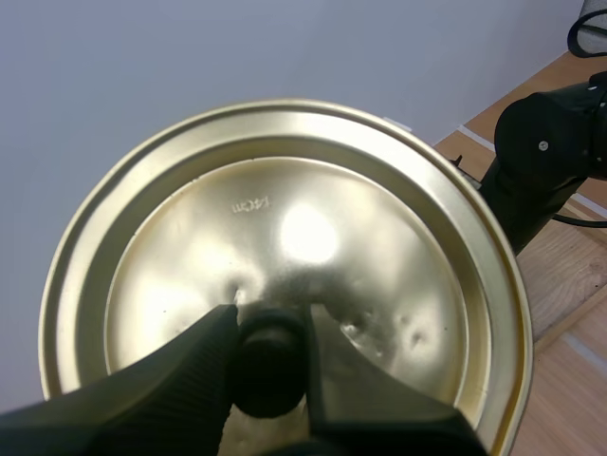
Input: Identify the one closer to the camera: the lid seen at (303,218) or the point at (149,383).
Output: Going with the point at (149,383).
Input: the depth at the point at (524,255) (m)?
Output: I'd estimate 0.456 m.
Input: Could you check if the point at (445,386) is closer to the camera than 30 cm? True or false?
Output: True.
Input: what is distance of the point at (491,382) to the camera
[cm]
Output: It's roughly 12.4 cm from the lens.
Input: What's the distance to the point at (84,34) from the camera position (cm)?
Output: About 26.4 cm.
